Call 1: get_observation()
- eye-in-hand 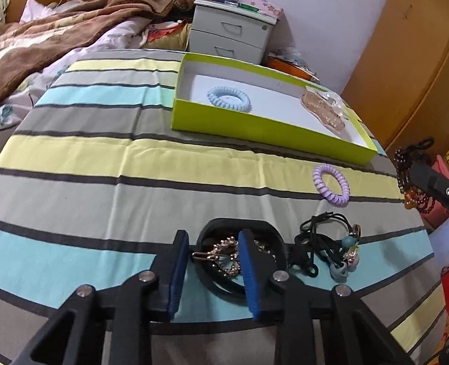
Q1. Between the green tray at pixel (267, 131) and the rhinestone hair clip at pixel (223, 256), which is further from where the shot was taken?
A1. the green tray

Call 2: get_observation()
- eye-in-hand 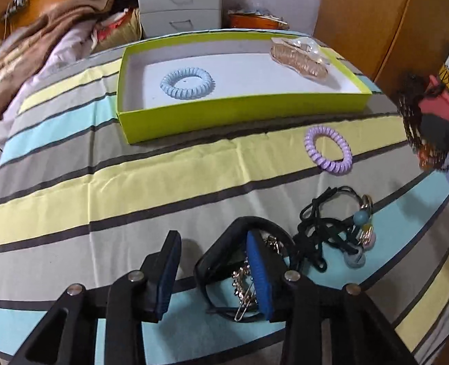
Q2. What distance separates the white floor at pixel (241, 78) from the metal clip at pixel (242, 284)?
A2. ~0.212 meters

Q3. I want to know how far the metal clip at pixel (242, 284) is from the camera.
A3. ~0.115 meters

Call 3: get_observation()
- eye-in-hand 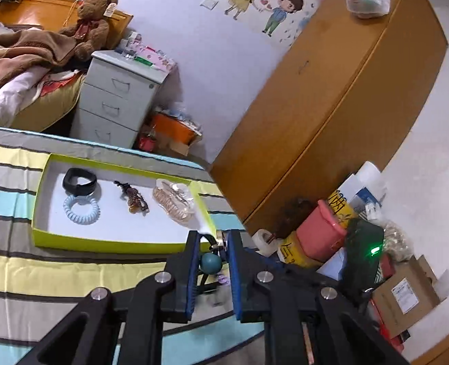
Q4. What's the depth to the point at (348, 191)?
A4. ~0.844 meters

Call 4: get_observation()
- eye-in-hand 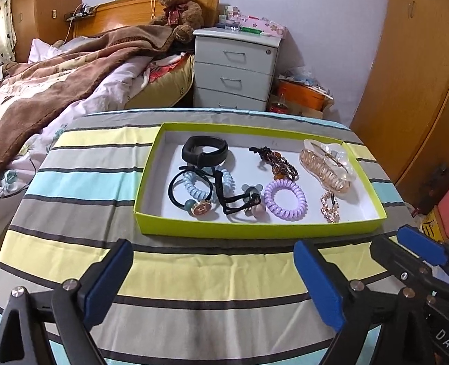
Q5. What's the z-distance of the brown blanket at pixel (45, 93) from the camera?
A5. ~0.527 meters

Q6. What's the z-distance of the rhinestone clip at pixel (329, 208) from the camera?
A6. ~0.237 meters

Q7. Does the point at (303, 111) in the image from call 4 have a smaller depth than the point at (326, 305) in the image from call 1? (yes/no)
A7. no

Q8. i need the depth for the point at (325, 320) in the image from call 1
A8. ~0.064 meters

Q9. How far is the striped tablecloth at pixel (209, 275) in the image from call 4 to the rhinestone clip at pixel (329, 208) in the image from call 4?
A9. ~0.165 meters

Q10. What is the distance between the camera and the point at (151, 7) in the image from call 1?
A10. ~0.711 meters

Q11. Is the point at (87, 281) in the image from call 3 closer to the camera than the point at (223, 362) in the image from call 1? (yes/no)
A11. no

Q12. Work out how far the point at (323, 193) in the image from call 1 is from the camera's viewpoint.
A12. ~0.196 meters

